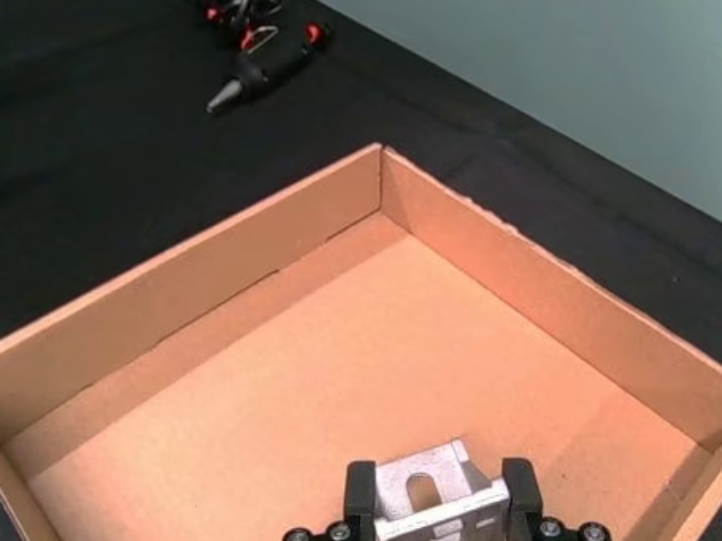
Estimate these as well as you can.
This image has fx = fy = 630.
In camera coordinates, the tan cardboard box seen at (170,297) has a depth of 26 centimetres.
From the lens, the spot at pixel (259,460) is about 23 centimetres away.
The camera is separated from the spot at pixel (105,178) by 34 centimetres.
From the lens, the spot at pixel (649,514) is about 22 centimetres away.
